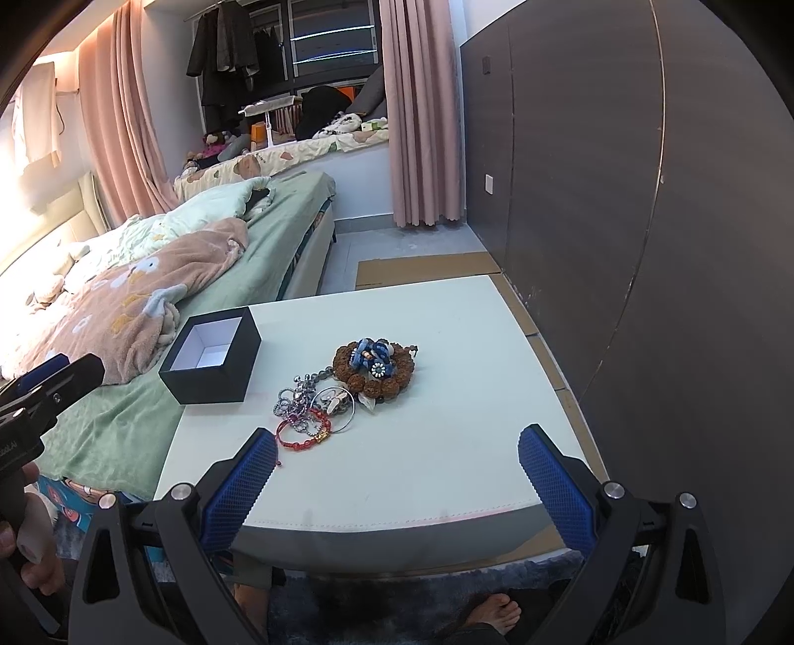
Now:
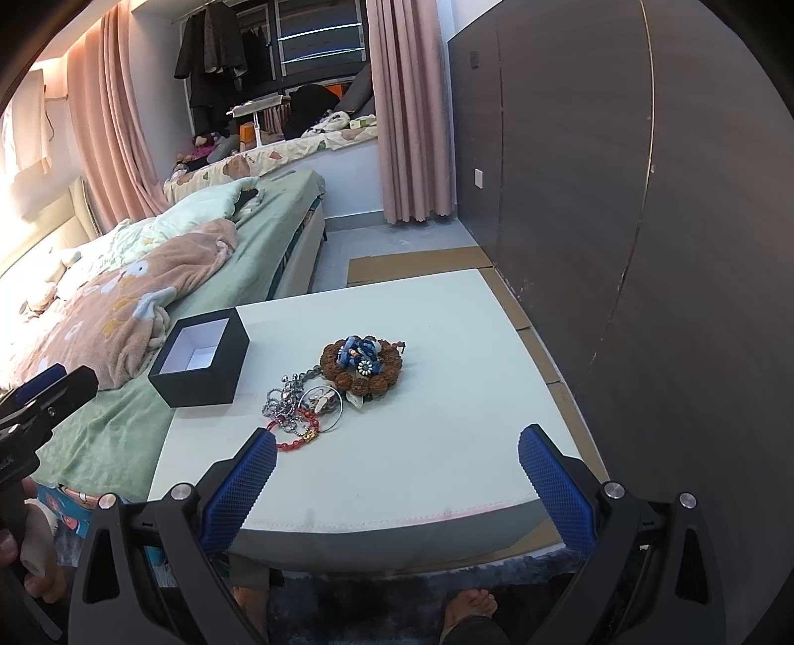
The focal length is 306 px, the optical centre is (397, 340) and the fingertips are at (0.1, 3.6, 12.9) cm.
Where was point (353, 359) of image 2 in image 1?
[366, 361]
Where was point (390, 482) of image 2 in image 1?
[400, 483]
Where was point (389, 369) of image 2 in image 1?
[401, 372]
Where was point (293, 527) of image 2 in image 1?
[297, 526]
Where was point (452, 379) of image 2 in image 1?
[462, 384]
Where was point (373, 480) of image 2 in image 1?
[384, 481]
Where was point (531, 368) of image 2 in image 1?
[539, 374]
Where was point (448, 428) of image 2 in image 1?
[457, 432]
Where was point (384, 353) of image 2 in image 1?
[397, 356]
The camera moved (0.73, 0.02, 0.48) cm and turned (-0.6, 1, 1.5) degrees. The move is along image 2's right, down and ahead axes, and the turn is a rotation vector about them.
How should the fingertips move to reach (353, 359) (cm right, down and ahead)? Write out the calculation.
Match in image 1: (366, 361)
Lens distortion: small
With the camera's turn undone = (366, 361) rotated by (0.6, -1, -1.5) degrees = (361, 359)
Parallax in x = 361 − 353 = 8 px, too small to triangulate
Depth ≈ 30.5 cm
Right of the camera = (x − centre x) × depth / focal length = (353 − 397) × 30.5 / 306 = -4.4 cm
Down from the camera = (y − centre y) × depth / focal length = (359 − 340) × 30.5 / 306 = 1.9 cm
From the fingertips = (right, down, depth) − fingertips = (-4.4, 1.9, 30.5) − (0.1, 3.6, 12.9) = (-4.5, -1.7, 17.6) cm
Is that point where the fingertips would close? no
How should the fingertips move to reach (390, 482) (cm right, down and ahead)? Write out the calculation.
Match in image 1: (400, 483)
Lens distortion: small
With the camera's turn undone = (400, 483) rotated by (0.6, -1, -1.5) degrees = (398, 479)
Parallax in x = 398 − 390 = 8 px, too small to triangulate
Depth ≈ 24.0 cm
Right of the camera ≈ -0.5 cm
Down from the camera ≈ 12.0 cm
From the fingertips = (right, down, depth) − fingertips = (-0.5, 12.0, 24.0) − (0.1, 3.6, 12.9) = (-0.6, 8.4, 11.1) cm
Is that point where the fingertips would close? no
